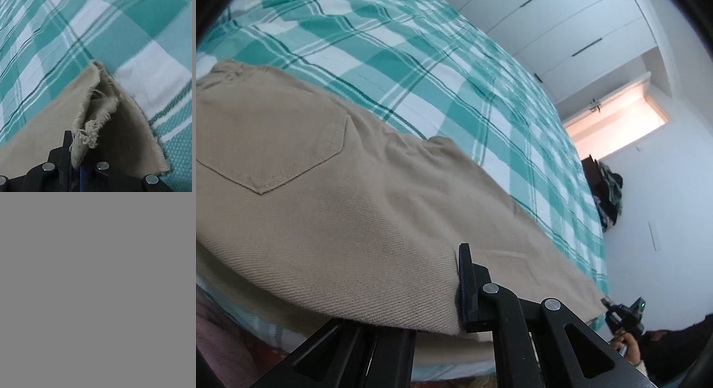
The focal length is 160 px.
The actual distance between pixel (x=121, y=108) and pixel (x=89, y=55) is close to 105 mm.
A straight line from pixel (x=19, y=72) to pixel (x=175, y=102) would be 340 mm long.
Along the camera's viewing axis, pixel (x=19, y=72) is 345 mm out.
